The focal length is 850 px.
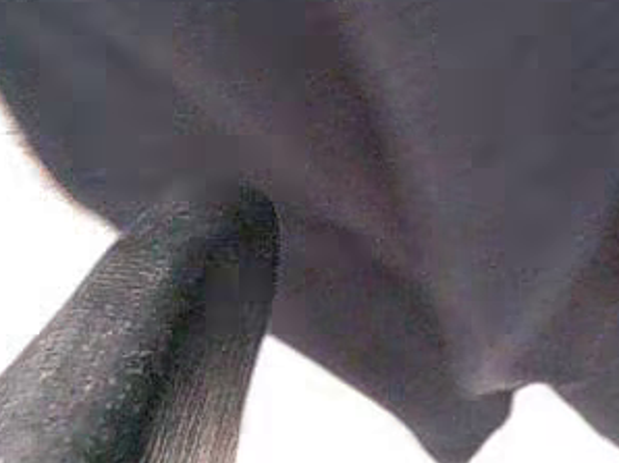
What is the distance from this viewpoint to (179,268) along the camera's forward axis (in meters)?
0.08

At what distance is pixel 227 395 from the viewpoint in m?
0.08

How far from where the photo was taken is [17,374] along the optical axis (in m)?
0.07

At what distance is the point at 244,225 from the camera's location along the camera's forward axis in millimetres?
91
